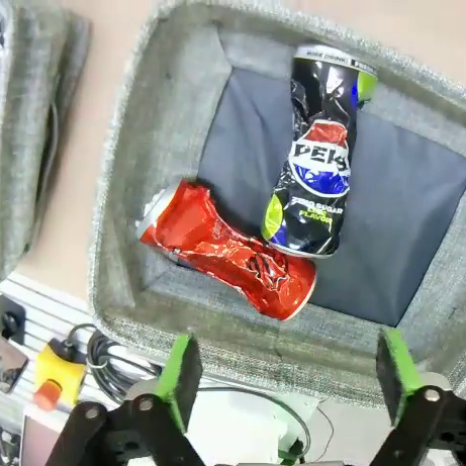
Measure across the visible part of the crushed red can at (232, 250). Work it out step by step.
Real size ≈ 13.1 cm
Endpoints: (151, 201), (309, 296)
Size in the image = sqrt((309 - 151)^2 + (296 - 201)^2) = 184 px
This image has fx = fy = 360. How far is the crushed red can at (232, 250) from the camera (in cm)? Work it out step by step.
Distance from the camera = focal length * real size / size in the image = 360 * 13.1 / 184 = 25.6 cm
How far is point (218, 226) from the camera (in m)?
0.251
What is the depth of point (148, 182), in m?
0.253
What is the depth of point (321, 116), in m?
0.201
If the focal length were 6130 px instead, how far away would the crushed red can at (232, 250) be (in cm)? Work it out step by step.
Distance from the camera = focal length * real size / size in the image = 6130 * 13.1 / 184 = 436.4 cm
